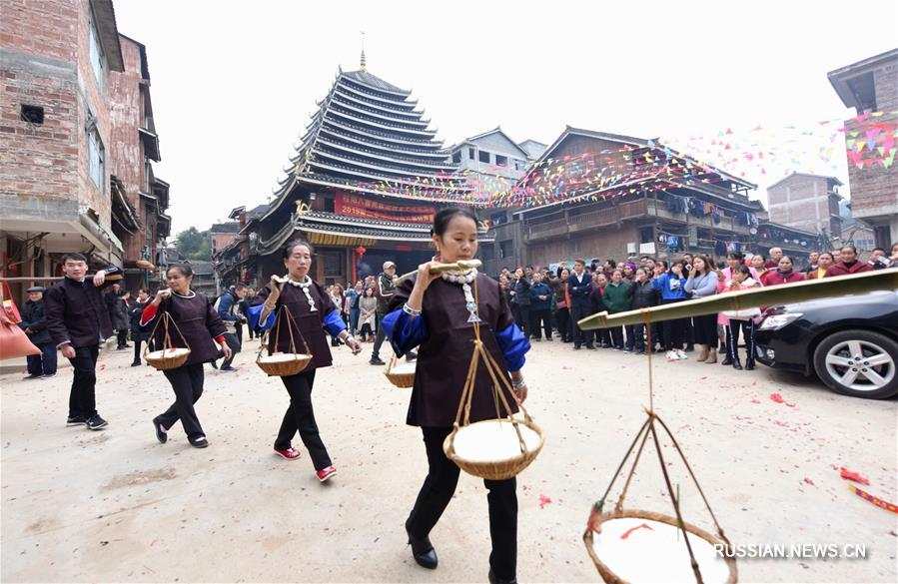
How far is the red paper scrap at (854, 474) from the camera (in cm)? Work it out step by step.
Edges: (839, 471), (869, 483)
Real size ≈ 21.6 cm
Apparent size = sqrt((869 - 839)^2 + (483 - 471)^2) = 32 px
Focal length ≈ 410 px
Distance from the camera = focal length * real size / apparent size = 410 * 21.6 / 32 = 276.8 cm
